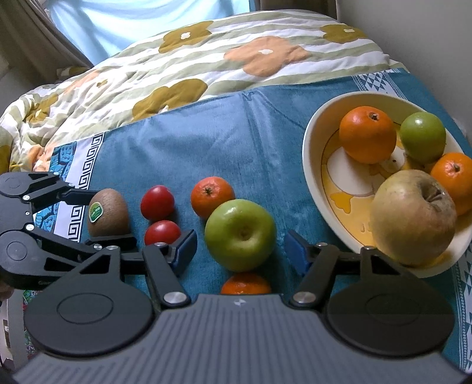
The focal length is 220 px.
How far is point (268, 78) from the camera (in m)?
0.610
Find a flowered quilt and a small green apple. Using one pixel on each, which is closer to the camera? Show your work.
Flowered quilt: at (166, 71), depth ≈ 72.3 cm
Small green apple: at (239, 229), depth ≈ 12.6 cm
Comparison: 12.6 < 72.3
Answer: small green apple
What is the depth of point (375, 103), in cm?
20.6
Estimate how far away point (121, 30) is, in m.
1.048
